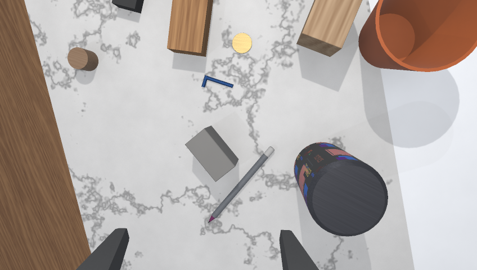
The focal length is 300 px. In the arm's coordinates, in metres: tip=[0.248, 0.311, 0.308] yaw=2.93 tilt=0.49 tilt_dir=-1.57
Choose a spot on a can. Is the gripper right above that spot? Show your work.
Can: at (340, 189)
Where the gripper would land: (245, 146)
Gap right in the picture ≈ 0.086 m
Gap up in the picture ≈ -0.016 m
Picture right, in the arm's axes = (cos(yaw), sin(yaw)) = (cos(2.93), sin(2.93)) = (-0.978, 0.210)
Picture up, in the arm's axes = (-sin(yaw), cos(yaw)) = (-0.210, -0.978)
Move = gap right * picture right + gap up * picture up = 0.086 * (-0.978, 0.210) + (-0.016) * (-0.210, -0.978) = (-0.081, 0.034) m
Goal = tip + move = (0.248, 0.311) + (-0.081, 0.034) = (0.167, 0.345) m
Distance to move = sqrt((-0.081)^2 + 0.034^2) = 0.088 m
Lined up (within 0.02 m)? 0.088 >= 0.02, so no
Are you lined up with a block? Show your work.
Block: at (212, 153)
Where the gripper would land: (245, 146)
Gap right in the picture ≈ -0.032 m
Gap up in the picture ≈ -0.003 m
Picture right, in the arm's axes = (cos(yaw), sin(yaw)) = (cos(2.93), sin(2.93)) = (-0.978, 0.210)
Picture up, in the arm's axes = (-sin(yaw), cos(yaw)) = (-0.210, -0.978)
Move = gap right * picture right + gap up * picture up = -0.032 * (-0.978, 0.210) + (-0.003) * (-0.210, -0.978) = (0.032, -0.004) m
Goal = tip + move = (0.248, 0.311) + (0.032, -0.004) = (0.280, 0.307) m
Distance to move = sqrt(0.032^2 + (-0.004)^2) = 0.032 m
Lined up (within 0.02 m)? 0.032 >= 0.02, so no
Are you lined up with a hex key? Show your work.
Hex key: at (215, 81)
Where the gripper would land: (245, 146)
Gap right in the picture ≈ -0.037 m
Gap up in the picture ≈ 0.079 m
Picture right, in the arm's axes = (cos(yaw), sin(yaw)) = (cos(2.93), sin(2.93)) = (-0.978, 0.210)
Picture up, in the arm's axes = (-sin(yaw), cos(yaw)) = (-0.210, -0.978)
Move = gap right * picture right + gap up * picture up = -0.037 * (-0.978, 0.210) + 0.079 * (-0.210, -0.978) = (0.020, -0.085) m
Goal = tip + move = (0.248, 0.311) + (0.020, -0.085) = (0.268, 0.226) m
Distance to move = sqrt(0.020^2 + (-0.085)^2) = 0.087 m
Lined up (within 0.02 m)? 0.087 >= 0.02, so no
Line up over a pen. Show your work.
Pen: at (242, 183)
Where the gripper would land: (245, 146)
Gap right in the picture ≈ -0.002 m
Gap up in the picture ≈ -0.046 m
Picture right, in the arm's axes = (cos(yaw), sin(yaw)) = (cos(2.93), sin(2.93)) = (-0.978, 0.210)
Picture up, in the arm's axes = (-sin(yaw), cos(yaw)) = (-0.210, -0.978)
Move = gap right * picture right + gap up * picture up = -0.002 * (-0.978, 0.210) + (-0.046) * (-0.210, -0.978) = (0.012, 0.045) m
Goal = tip + move = (0.248, 0.311) + (0.012, 0.045) = (0.260, 0.356) m
Distance to move = sqrt(0.012^2 + 0.045^2) = 0.047 m
Already lined up (within 0.02 m)? 0.047 >= 0.02, so no
